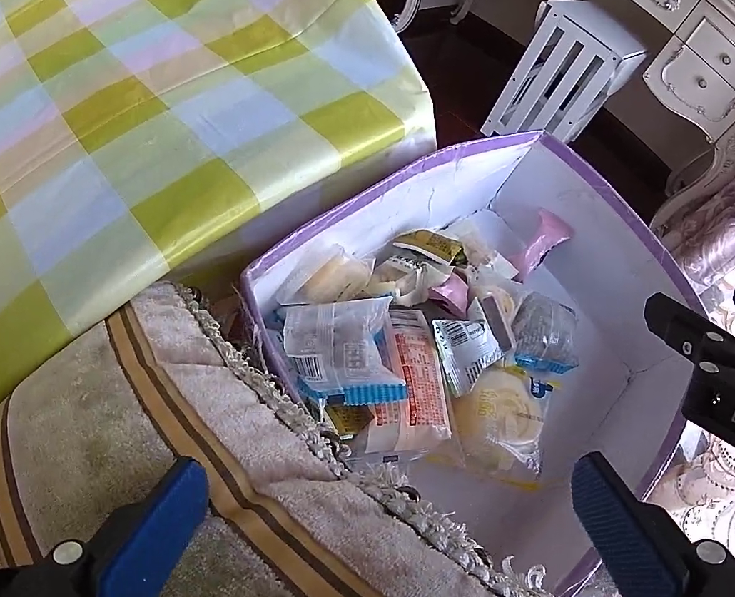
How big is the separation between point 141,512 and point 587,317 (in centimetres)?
43.0

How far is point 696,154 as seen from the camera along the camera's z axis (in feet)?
4.157

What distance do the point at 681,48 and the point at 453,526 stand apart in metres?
1.288

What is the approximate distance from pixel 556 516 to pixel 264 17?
0.437 meters

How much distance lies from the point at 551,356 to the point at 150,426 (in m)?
0.314

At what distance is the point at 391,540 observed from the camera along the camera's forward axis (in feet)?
0.360

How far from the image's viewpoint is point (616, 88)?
990 millimetres

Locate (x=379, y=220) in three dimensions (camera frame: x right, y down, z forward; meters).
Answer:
(0.009, -0.056, 0.313)

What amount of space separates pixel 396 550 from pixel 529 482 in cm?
21.6

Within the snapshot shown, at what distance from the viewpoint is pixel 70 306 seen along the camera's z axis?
0.546 feet

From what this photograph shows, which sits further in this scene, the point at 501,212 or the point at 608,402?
the point at 501,212

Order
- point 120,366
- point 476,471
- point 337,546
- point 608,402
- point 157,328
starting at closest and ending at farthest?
point 337,546 → point 120,366 → point 157,328 → point 476,471 → point 608,402

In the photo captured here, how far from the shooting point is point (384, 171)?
29.3 centimetres

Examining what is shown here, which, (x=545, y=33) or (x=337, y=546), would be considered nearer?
(x=337, y=546)

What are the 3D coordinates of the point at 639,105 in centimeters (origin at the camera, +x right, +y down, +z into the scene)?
(103.6, -78.2, 135.4)

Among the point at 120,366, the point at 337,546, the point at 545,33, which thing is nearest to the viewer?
the point at 337,546

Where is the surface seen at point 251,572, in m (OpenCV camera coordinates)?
(-0.030, 0.067, 0.090)

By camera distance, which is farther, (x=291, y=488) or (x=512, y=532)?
(x=512, y=532)

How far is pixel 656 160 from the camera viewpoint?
55.96 inches

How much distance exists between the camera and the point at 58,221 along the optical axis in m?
0.182

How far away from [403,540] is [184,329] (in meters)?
0.128

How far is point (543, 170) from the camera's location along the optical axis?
1.227ft

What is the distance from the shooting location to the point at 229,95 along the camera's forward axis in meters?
0.246
